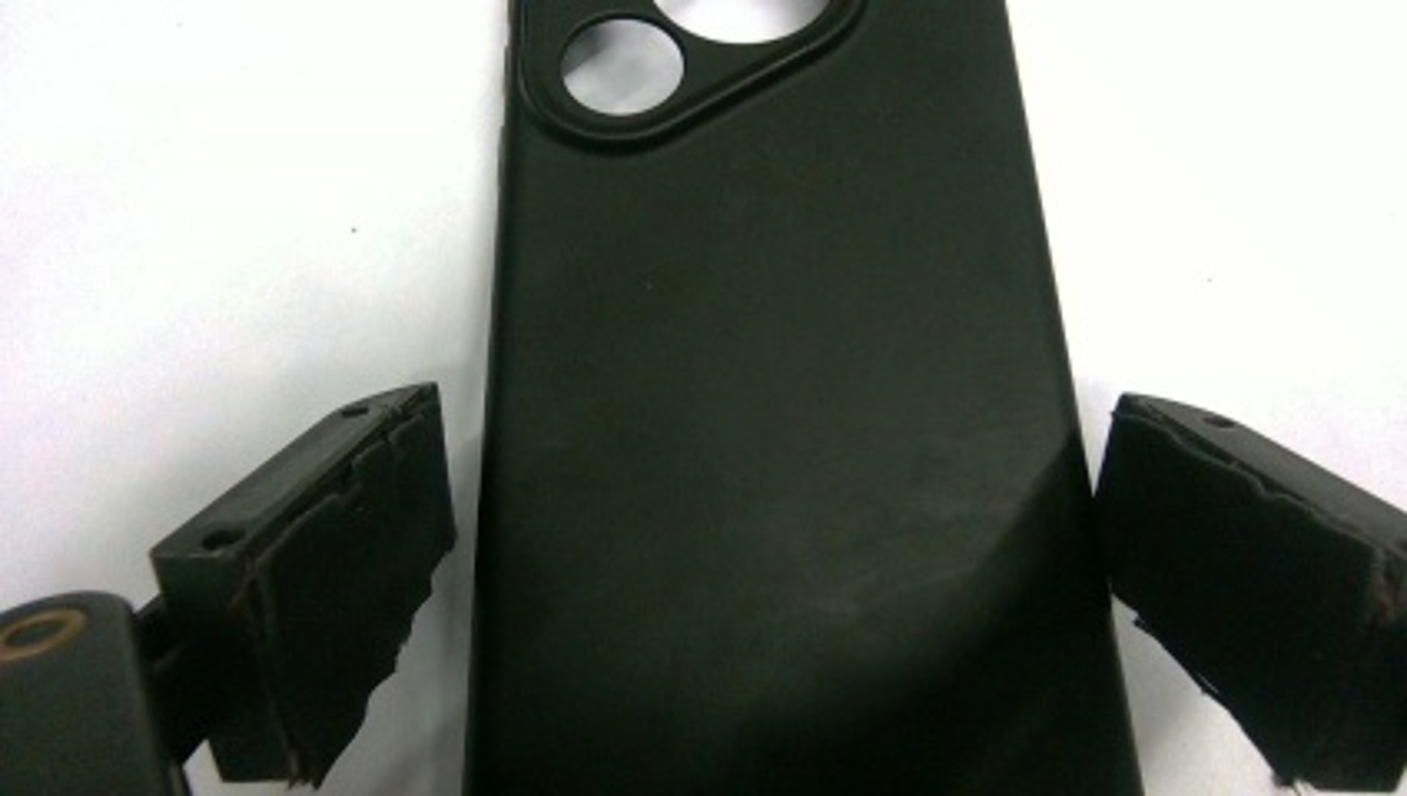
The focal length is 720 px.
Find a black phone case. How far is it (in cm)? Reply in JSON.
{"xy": [794, 595], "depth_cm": 8.0}
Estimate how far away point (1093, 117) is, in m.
0.115
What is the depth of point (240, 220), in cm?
10.8
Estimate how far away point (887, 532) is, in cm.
8.2
